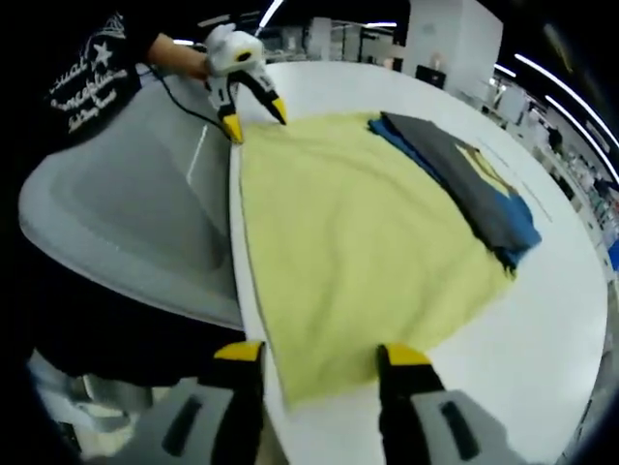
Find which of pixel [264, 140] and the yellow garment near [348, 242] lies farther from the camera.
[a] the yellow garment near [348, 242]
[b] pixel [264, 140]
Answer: b
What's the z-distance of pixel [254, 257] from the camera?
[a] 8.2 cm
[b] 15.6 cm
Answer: b
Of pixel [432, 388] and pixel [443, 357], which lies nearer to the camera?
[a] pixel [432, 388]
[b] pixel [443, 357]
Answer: a
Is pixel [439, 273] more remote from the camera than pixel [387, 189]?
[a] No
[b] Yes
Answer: a
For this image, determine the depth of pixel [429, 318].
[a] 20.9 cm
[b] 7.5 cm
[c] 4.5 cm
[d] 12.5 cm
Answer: d
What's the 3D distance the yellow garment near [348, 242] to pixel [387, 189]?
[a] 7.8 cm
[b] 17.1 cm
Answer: a
